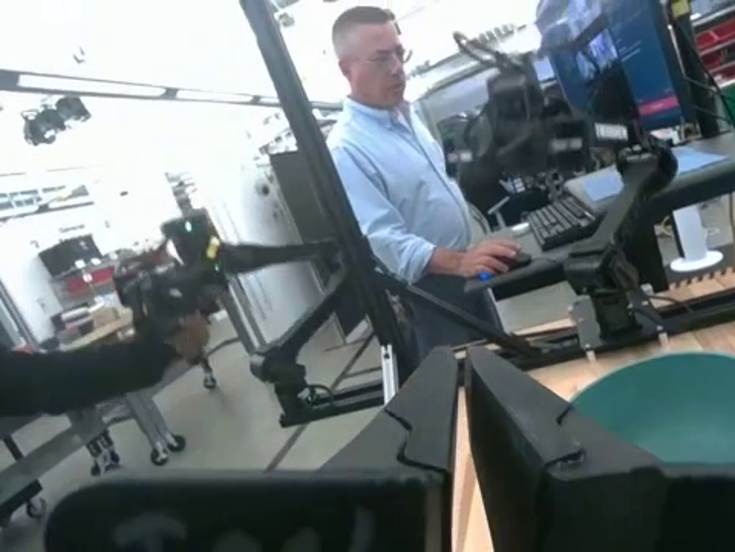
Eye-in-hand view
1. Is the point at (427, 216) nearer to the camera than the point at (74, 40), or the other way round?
the point at (427, 216)
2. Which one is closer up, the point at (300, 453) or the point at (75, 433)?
the point at (300, 453)
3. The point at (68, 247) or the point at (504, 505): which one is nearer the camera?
the point at (504, 505)
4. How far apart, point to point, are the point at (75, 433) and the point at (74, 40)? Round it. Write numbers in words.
two hundred sixty-seven centimetres
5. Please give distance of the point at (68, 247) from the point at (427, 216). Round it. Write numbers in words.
three hundred sixty-six centimetres
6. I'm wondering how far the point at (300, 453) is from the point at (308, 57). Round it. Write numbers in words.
three hundred forty-two centimetres
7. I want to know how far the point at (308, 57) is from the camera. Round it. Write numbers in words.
four hundred fifty-two centimetres
